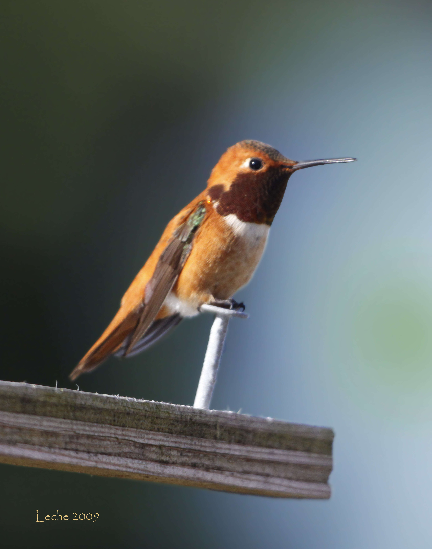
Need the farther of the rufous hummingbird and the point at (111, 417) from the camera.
The rufous hummingbird
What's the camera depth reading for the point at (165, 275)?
About 19.0 centimetres
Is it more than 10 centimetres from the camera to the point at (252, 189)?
Yes
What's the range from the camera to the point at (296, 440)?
About 16.9 centimetres
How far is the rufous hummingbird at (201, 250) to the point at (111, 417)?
About 5.1 centimetres
